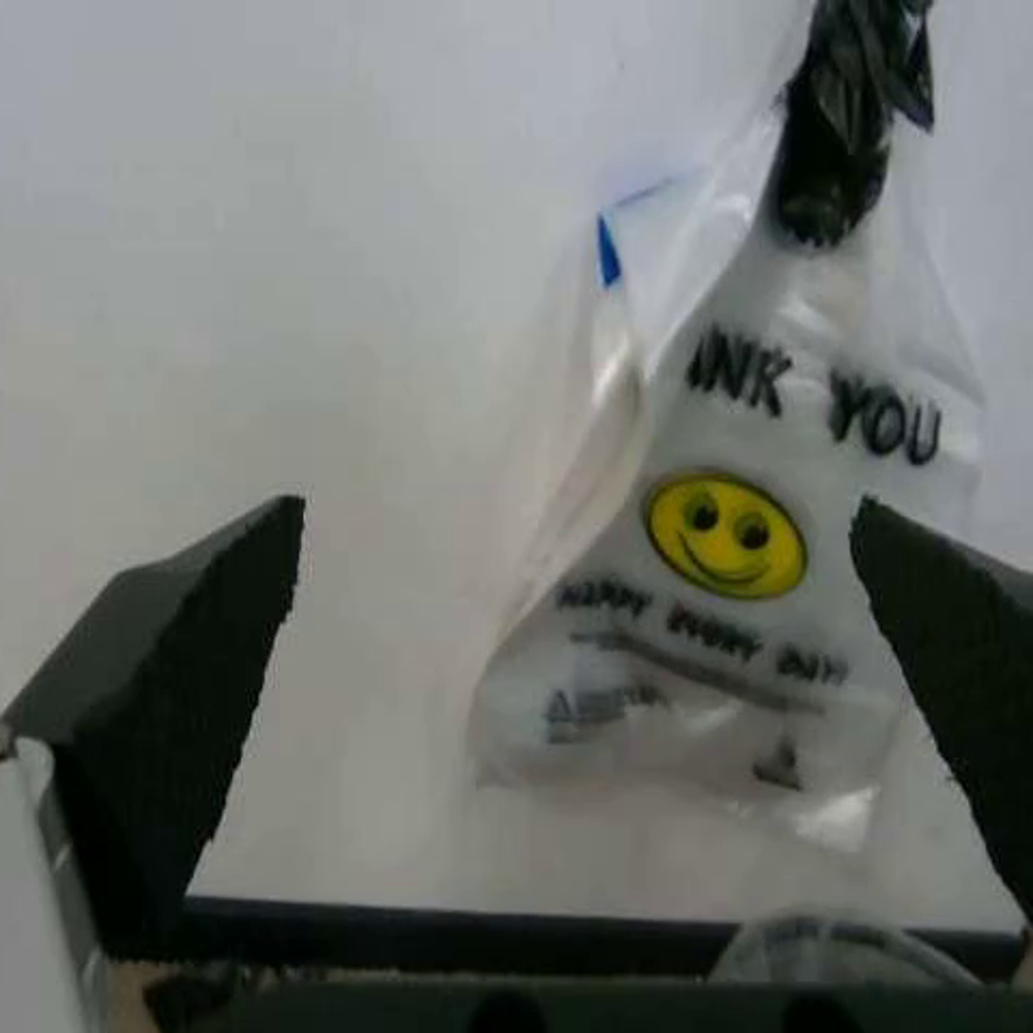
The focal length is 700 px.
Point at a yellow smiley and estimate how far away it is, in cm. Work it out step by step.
Location: (715, 526)
Opposite edges: (649, 497), (803, 574)
Apparent span = √((803 − 649)² + (574 − 497)²) = 172 px
Physical span ≈ 11.4 cm
Distance = focal length × physical span ÷ apparent span = 700 × 11.4 ÷ 172 = 46.4 cm
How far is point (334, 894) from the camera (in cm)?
57.3
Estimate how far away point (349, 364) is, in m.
0.428
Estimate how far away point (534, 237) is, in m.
0.421
